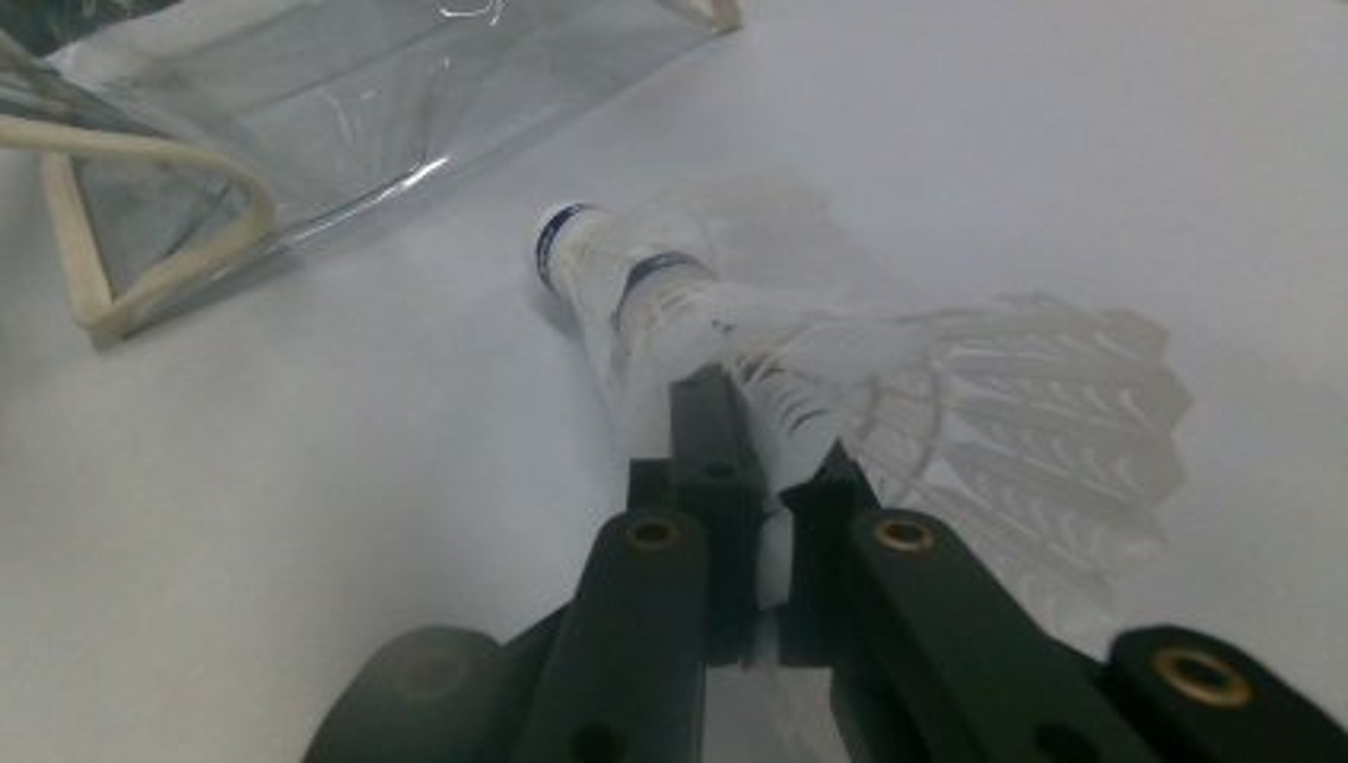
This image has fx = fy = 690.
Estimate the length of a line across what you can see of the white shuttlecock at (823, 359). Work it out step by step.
Physical span ≈ 15.1 cm
Opposite edges: (534, 240), (1162, 500)
Span in the image = sqrt((1162 - 534)^2 + (500 - 240)^2) = 680 px
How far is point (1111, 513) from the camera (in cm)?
11.6
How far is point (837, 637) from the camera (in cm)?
7.5
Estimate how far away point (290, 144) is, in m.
0.267
